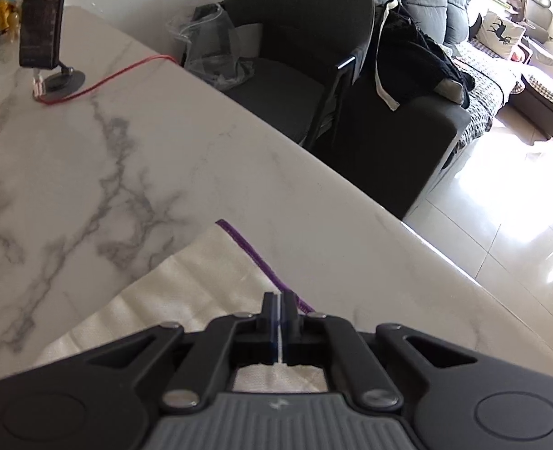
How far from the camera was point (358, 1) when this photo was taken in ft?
2.554

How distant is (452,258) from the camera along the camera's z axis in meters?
1.245

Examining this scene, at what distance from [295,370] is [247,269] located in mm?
84

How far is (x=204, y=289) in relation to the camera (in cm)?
23.6

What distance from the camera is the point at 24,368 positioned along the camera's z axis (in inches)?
7.08

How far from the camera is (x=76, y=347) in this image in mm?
198

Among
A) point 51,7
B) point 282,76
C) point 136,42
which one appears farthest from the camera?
point 282,76

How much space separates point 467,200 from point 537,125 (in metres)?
1.574

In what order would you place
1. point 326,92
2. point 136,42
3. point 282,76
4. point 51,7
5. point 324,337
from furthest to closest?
point 282,76
point 326,92
point 136,42
point 51,7
point 324,337

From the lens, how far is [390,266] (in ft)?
0.924

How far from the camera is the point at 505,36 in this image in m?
1.959

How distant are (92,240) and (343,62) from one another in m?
0.678

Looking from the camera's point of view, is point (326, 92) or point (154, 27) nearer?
point (326, 92)

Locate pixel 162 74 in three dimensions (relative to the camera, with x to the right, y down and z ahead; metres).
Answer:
(-0.158, -0.206, 0.416)

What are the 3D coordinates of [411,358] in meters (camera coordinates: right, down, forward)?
(0.031, 0.031, 0.069)

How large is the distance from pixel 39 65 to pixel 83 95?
7.8 centimetres

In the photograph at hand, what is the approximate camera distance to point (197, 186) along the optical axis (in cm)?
30.6

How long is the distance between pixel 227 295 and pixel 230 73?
0.872 metres

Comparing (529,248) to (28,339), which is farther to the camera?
(529,248)

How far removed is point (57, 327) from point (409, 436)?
0.817 ft

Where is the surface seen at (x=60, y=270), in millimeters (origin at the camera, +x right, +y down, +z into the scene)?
(-175, 38, 232)

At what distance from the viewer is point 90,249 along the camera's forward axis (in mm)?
249

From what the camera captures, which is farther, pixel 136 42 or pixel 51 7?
pixel 136 42
